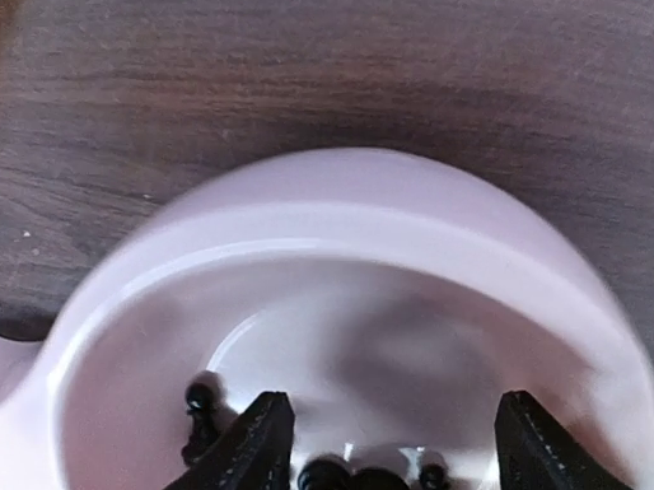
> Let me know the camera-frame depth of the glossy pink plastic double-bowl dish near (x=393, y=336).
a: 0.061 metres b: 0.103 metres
b: 0.103 metres
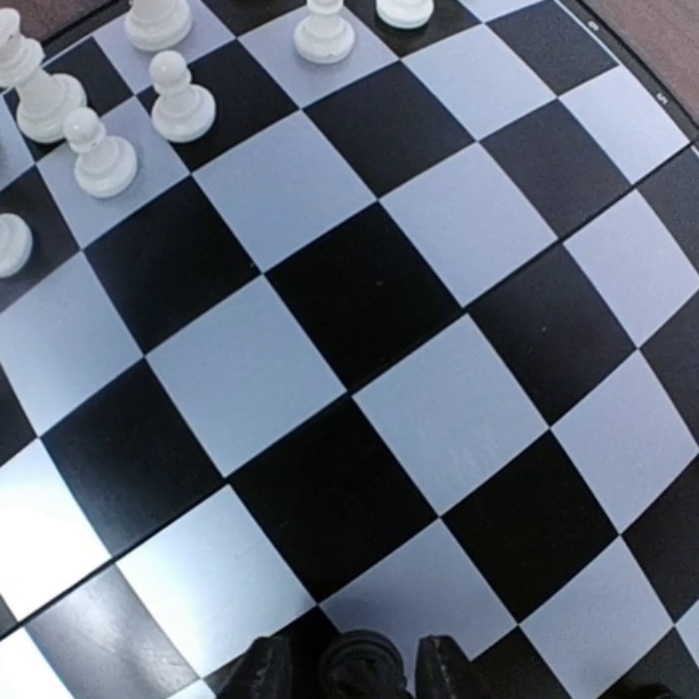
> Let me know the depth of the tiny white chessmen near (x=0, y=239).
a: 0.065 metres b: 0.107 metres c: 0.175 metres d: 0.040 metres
b: 0.107 metres
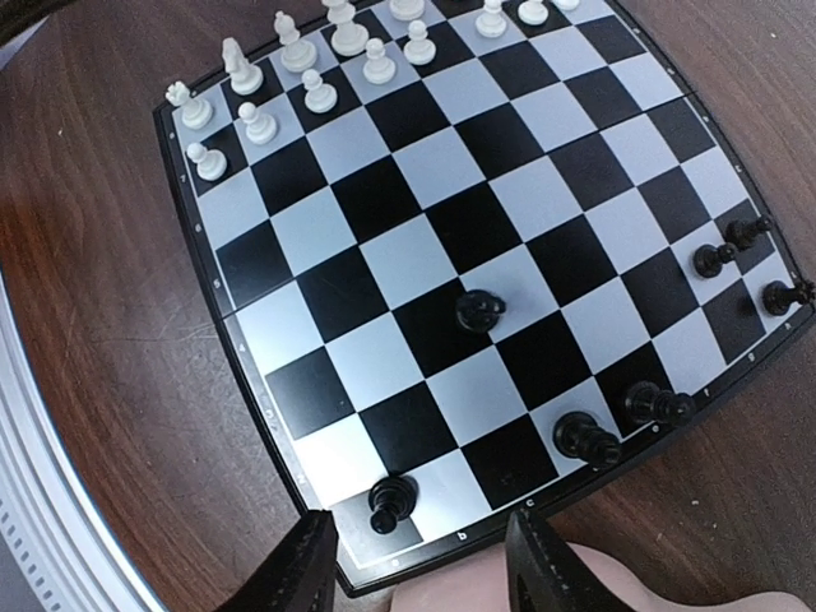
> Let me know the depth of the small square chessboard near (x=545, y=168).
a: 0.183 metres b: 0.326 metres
a: 0.183 metres
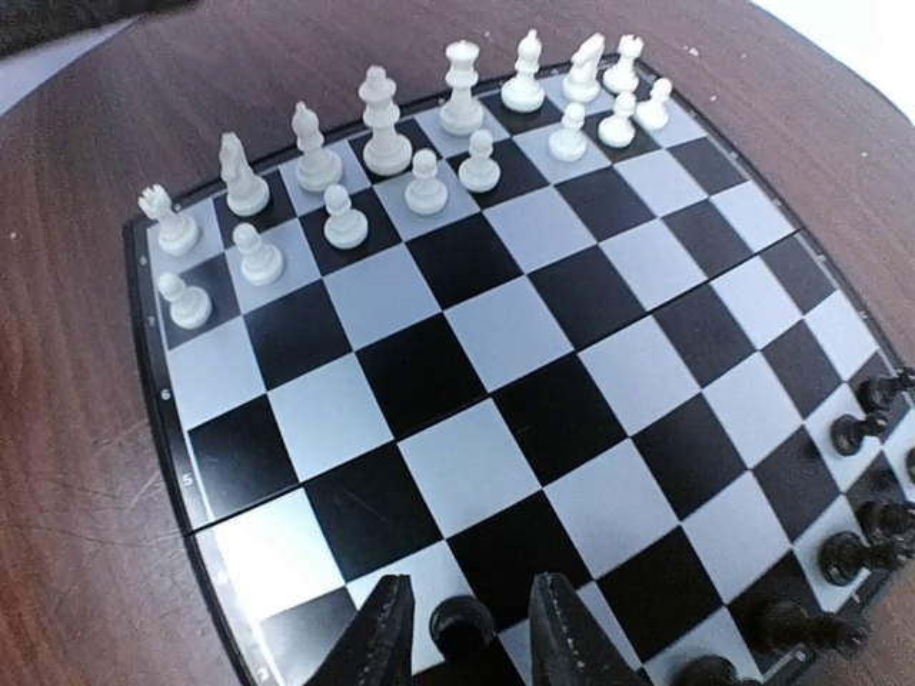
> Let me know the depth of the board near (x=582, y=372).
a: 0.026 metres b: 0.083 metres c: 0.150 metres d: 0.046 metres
c: 0.150 metres
